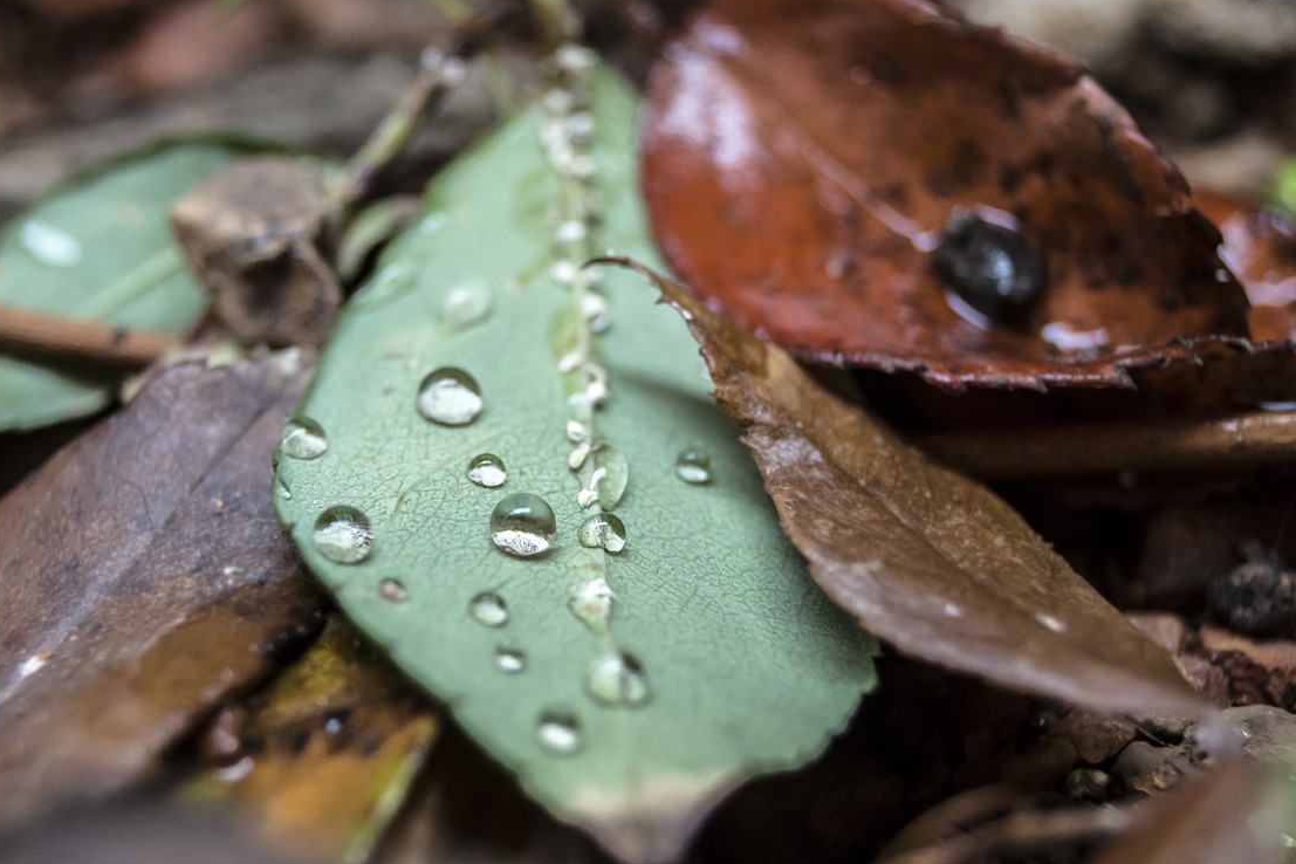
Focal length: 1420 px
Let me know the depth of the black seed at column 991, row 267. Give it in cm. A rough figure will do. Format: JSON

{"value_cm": 7}

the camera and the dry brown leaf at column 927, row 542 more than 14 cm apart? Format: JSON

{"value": false}

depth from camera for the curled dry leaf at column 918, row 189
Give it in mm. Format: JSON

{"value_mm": 79}

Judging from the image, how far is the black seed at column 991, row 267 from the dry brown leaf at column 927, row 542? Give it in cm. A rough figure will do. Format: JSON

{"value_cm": 2}

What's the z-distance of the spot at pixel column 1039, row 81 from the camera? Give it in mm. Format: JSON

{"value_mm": 74}

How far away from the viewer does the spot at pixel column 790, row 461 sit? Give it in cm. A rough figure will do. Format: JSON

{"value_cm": 6}

